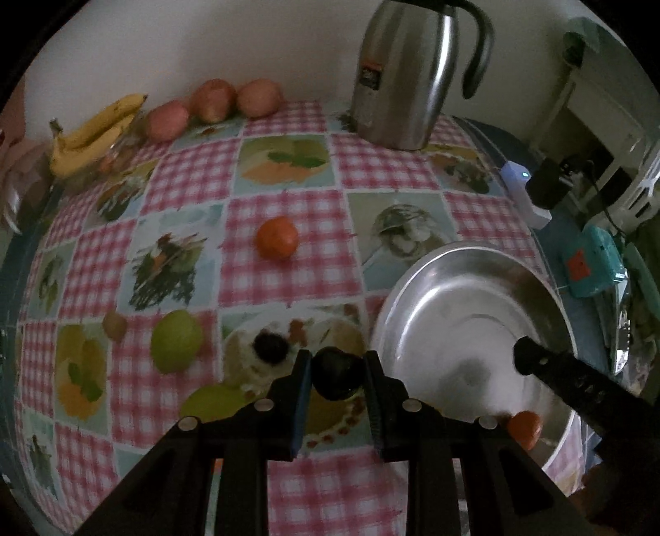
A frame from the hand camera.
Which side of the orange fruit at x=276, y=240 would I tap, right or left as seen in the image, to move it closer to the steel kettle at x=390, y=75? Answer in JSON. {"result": "left"}
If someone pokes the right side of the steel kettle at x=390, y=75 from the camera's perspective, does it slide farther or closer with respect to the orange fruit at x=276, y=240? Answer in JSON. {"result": "closer"}
